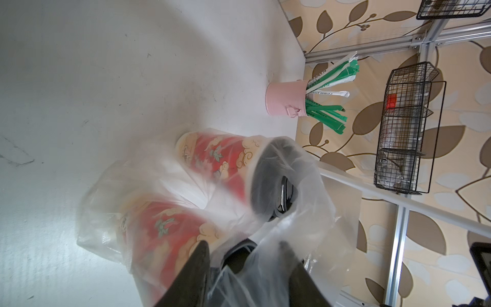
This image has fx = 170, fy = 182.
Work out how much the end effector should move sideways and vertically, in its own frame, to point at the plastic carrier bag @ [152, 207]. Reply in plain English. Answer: The in-plane displacement from the gripper axis to the plastic carrier bag @ [152, 207] amounts to 10cm left and 4cm down.
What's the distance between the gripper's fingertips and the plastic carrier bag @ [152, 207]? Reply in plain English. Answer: Distance from the claw tips to the plastic carrier bag @ [152, 207] is estimated at 13cm.
